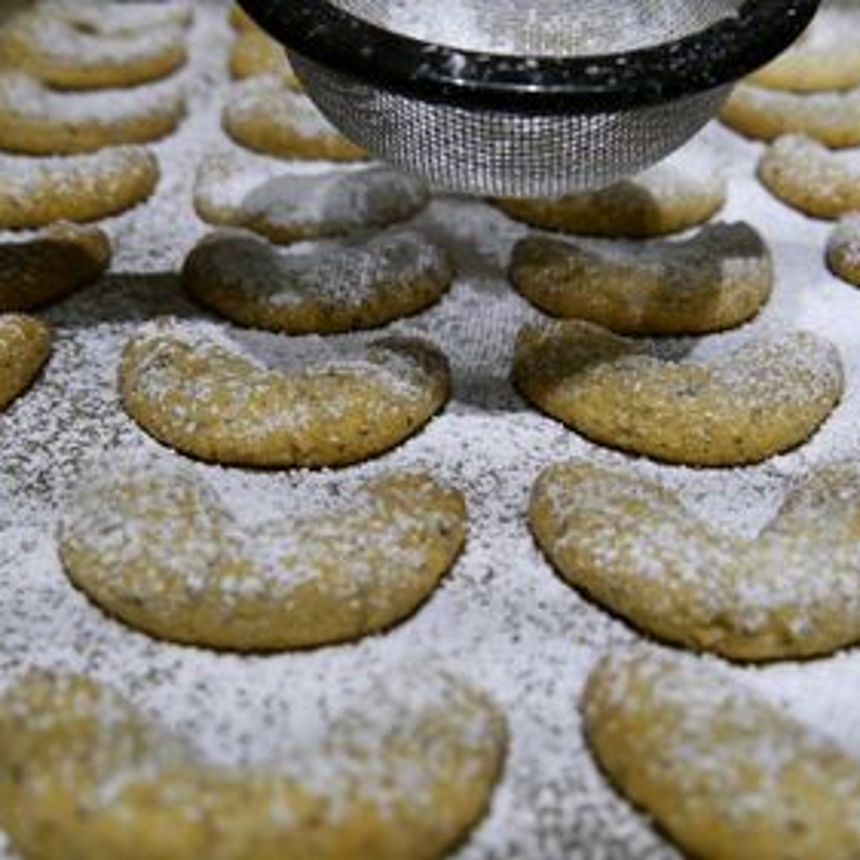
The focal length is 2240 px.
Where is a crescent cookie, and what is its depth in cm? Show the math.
Position in the image: (258, 564)
Edge pixels: (62, 558), (451, 561)
Apparent size = sqrt((451 - 62)**2 + (561 - 558)**2) = 389 px
Actual size ~ 5.5 cm
Distance = focal length * actual size / apparent size = 2240 * 5.5 / 389 = 31.7 cm
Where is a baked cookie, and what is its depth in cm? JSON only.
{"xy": [833, 791], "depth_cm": 28.4}
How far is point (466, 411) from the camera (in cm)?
36.6
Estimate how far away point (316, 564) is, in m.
0.316
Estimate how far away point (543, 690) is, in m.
0.312
